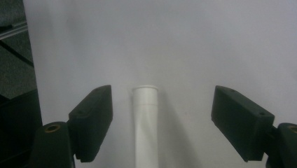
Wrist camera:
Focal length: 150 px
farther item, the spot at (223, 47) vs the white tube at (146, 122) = The spot at (223, 47).
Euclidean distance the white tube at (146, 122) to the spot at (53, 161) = 0.092 m.
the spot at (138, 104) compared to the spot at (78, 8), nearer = The spot at (138, 104).
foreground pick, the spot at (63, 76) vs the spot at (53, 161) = The spot at (53, 161).
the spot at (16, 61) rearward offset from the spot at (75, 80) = 0.789 m.
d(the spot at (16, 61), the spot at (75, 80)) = 1.103 m.
